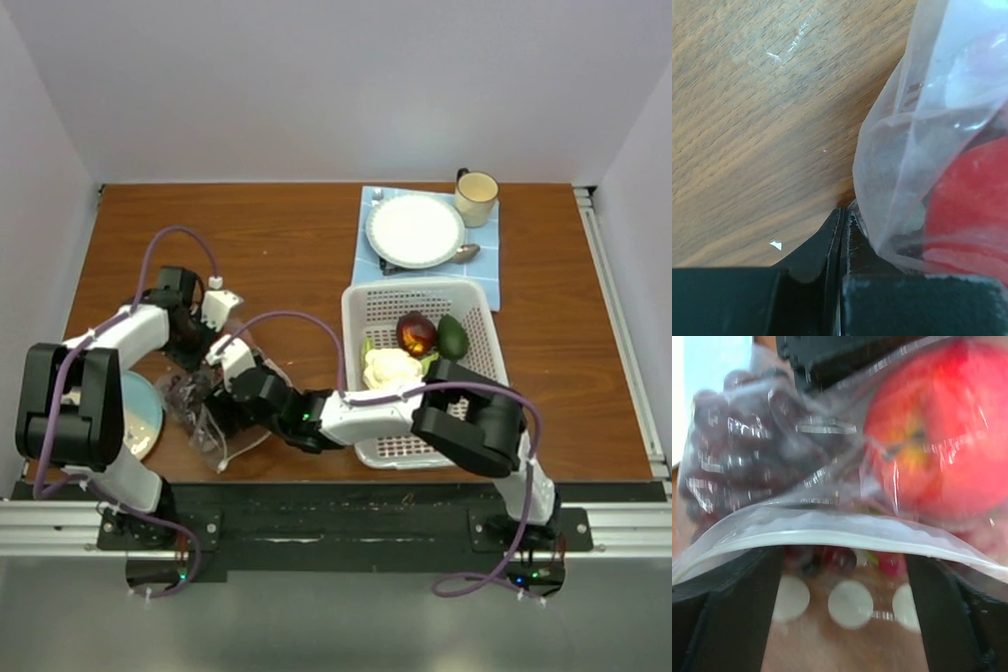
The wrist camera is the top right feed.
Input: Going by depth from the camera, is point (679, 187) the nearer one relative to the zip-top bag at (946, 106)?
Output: no
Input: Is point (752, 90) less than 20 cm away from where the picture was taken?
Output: yes
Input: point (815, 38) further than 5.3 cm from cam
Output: yes
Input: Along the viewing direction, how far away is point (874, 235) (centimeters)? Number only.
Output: 13.7
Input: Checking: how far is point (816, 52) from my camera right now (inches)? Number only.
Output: 4.3
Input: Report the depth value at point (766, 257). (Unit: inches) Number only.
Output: 6.9
